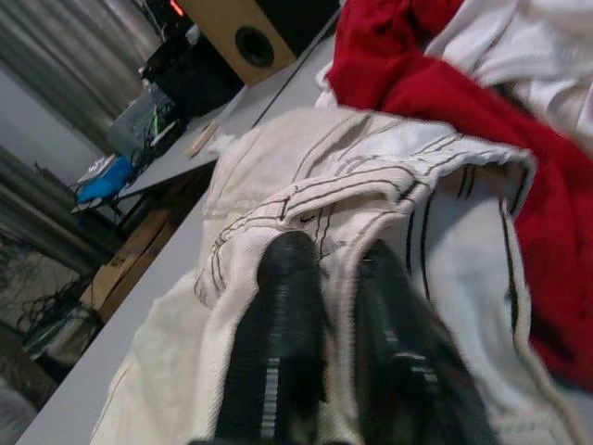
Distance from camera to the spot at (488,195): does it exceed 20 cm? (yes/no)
no
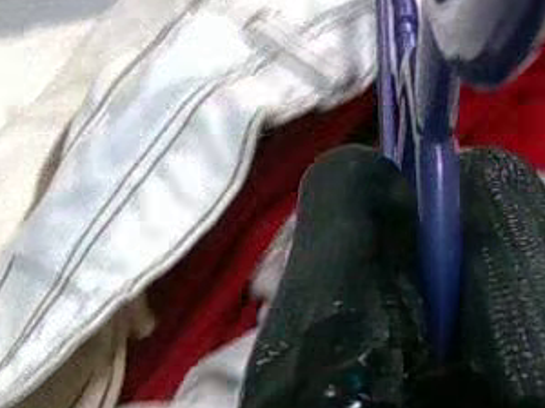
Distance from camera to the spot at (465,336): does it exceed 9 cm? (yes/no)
no
